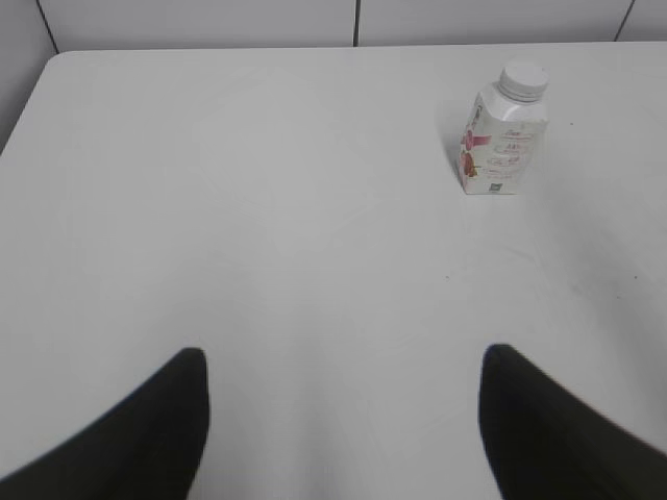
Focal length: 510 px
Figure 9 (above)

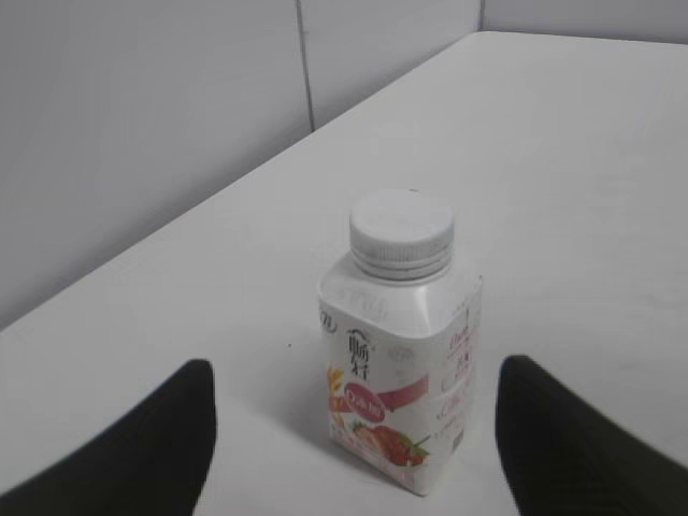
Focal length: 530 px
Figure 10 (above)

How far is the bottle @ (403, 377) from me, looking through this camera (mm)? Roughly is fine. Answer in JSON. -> {"answer_mm": 197}
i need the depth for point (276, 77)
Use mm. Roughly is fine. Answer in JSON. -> {"answer_mm": 529}
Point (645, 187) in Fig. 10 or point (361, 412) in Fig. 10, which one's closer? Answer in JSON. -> {"answer": "point (361, 412) in Fig. 10"}
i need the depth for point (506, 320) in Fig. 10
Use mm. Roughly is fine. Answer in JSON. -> {"answer_mm": 315}
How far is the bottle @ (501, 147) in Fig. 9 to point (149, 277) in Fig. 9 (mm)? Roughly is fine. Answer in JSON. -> {"answer_mm": 328}
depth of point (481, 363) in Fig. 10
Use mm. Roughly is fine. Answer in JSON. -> {"answer_mm": 290}
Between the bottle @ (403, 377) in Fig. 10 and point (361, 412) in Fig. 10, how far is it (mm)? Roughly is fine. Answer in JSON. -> {"answer_mm": 37}
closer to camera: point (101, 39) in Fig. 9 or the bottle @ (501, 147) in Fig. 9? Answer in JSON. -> {"answer": "bottle @ (501, 147) in Fig. 9"}
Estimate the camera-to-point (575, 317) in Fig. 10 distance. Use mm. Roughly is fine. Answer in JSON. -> {"answer_mm": 311}
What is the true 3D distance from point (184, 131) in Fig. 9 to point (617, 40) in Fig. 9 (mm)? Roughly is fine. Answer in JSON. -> {"answer_mm": 624}
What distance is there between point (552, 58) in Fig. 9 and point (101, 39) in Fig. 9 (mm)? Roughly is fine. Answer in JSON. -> {"answer_mm": 606}
